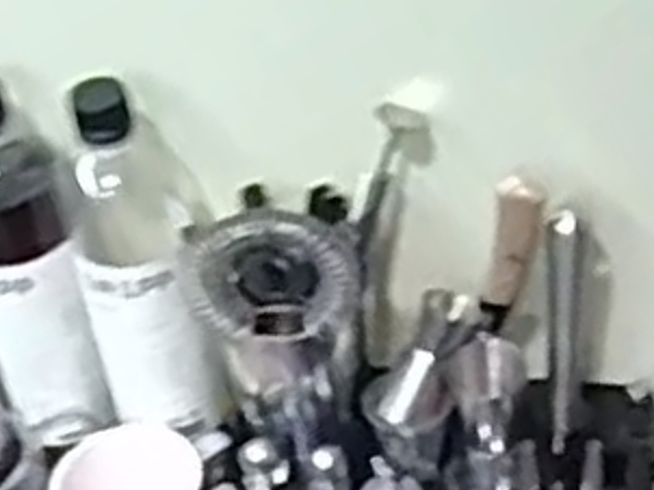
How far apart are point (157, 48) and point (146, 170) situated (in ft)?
0.311

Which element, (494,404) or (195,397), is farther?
(195,397)

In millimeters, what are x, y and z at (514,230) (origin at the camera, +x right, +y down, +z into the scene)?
(93, -7, 682)

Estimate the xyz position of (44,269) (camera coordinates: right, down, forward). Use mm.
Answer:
(-150, 14, 749)

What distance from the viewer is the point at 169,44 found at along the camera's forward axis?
0.812 m

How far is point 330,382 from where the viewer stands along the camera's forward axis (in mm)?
748

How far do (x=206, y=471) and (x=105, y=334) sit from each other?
9.5cm

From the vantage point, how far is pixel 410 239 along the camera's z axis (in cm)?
75.0

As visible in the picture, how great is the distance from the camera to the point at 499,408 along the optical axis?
704 mm

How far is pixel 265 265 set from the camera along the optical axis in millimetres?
707

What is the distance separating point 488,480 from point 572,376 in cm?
7.6

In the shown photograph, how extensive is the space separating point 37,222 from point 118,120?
0.283ft

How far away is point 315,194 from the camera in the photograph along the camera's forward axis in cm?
74.0

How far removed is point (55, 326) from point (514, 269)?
10.14 inches

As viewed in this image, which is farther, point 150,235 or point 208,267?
point 150,235

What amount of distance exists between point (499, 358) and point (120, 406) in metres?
0.236

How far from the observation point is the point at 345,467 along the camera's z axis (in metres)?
0.725

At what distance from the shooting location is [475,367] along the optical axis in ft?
2.298

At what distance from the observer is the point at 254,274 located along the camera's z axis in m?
0.706

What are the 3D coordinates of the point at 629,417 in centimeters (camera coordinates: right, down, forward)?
(17.6, 10.0, 78.5)
